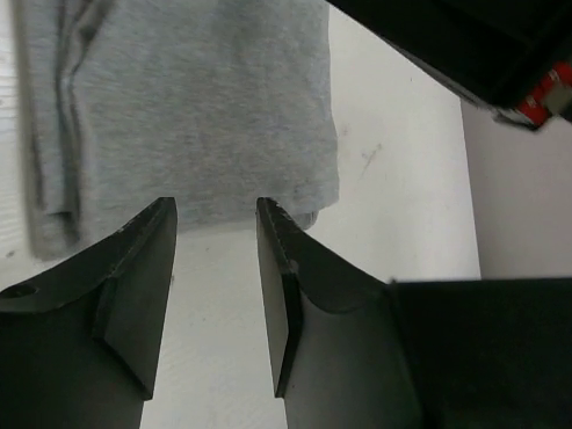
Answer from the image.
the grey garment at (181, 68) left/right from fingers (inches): left by 0.8
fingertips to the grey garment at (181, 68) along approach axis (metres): 0.107
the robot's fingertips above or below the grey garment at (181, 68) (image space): below
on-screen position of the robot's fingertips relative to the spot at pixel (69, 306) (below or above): above
